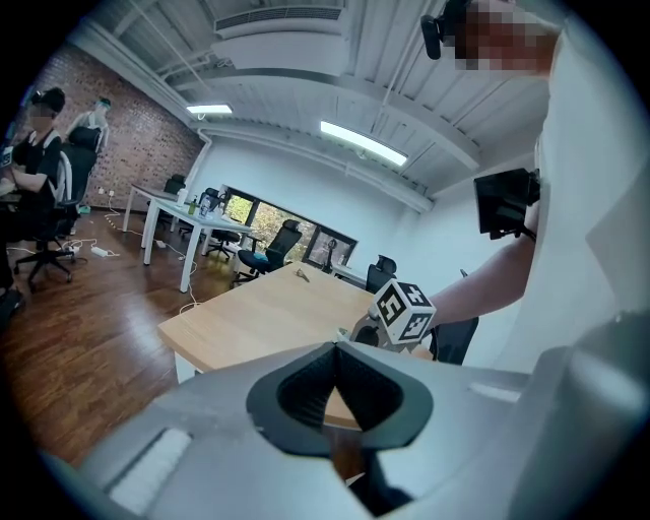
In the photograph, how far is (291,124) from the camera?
7.818ft

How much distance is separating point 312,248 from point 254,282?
2871mm

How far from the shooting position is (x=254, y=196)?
3147 millimetres

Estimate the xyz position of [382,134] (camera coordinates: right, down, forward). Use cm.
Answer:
(83.6, -196.7, 190.3)

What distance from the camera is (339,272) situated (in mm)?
2257

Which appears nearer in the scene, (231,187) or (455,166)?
(455,166)

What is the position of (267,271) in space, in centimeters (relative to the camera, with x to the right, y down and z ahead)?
(-82.4, 14.1, 199.7)

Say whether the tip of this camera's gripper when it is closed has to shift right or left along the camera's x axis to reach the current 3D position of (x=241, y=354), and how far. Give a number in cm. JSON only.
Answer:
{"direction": "left", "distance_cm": 15.9}

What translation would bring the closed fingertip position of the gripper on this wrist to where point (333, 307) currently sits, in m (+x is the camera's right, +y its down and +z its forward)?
(0.015, 0.146, 0.538)

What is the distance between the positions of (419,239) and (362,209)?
133.5cm

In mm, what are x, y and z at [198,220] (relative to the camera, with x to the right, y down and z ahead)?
(-1153, -360, 1102)

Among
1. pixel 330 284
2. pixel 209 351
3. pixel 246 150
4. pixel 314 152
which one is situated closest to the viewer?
pixel 209 351

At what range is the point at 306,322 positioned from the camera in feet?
1.425

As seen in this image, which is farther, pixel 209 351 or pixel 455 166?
pixel 455 166

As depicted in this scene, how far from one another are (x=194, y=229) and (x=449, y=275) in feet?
8.641

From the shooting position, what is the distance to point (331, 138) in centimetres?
248.4

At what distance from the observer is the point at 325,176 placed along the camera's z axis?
119.73 inches

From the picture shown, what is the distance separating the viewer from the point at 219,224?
1.366 metres

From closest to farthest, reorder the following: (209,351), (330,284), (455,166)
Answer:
(209,351) < (330,284) < (455,166)

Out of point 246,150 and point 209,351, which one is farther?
point 246,150

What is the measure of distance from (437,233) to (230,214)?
429.5 centimetres

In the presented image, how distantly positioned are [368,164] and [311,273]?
8.961 feet

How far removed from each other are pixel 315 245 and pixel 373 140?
230.8 cm

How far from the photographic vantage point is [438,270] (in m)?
1.677

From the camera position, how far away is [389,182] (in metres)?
2.334

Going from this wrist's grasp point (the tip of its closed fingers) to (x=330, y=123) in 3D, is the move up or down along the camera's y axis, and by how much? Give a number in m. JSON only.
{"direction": "up", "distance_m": 1.718}

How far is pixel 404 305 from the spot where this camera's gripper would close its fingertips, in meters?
0.132
